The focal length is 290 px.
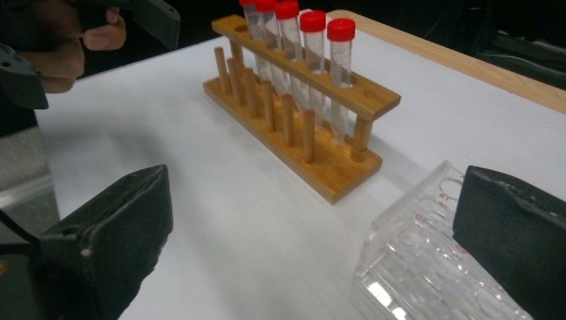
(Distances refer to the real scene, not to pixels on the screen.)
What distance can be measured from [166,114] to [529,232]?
0.371 m

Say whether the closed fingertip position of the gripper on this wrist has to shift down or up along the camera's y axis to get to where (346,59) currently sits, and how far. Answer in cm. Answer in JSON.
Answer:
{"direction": "up", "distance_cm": 8.5}

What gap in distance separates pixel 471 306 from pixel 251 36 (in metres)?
0.290

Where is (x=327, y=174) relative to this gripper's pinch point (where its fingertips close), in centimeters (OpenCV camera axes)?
(3.2, 0.7, 15.3)

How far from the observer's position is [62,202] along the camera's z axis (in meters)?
0.272

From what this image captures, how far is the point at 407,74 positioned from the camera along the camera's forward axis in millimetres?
409

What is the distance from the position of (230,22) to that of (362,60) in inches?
8.18

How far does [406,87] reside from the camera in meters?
0.386

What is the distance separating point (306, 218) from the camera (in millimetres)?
252

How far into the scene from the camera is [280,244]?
0.236m

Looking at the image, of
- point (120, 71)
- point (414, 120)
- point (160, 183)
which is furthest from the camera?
point (120, 71)

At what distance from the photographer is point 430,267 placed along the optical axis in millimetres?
151

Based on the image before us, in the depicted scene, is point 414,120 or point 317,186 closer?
point 317,186

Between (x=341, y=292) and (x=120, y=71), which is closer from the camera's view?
(x=341, y=292)

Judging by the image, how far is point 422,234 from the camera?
162 mm

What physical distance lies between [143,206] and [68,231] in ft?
0.059

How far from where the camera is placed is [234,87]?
32.5 centimetres

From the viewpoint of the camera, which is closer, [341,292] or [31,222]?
[341,292]

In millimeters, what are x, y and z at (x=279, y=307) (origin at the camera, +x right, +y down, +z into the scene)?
(-2, 103, 202)

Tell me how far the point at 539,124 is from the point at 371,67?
0.212m

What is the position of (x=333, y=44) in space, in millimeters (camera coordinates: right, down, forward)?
(38, -88, 220)

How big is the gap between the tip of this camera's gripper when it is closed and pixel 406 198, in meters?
0.091

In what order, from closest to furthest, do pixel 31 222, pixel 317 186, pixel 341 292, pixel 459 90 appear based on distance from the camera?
pixel 341 292
pixel 317 186
pixel 459 90
pixel 31 222

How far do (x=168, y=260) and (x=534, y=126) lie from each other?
0.401 metres

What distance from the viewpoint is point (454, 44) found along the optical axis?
1.445m

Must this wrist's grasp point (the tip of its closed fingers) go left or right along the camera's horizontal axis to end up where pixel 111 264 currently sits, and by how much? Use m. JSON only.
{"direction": "left", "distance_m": 0.044}

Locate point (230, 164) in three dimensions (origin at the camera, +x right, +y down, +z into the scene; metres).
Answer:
(-0.054, 0.005, 0.301)
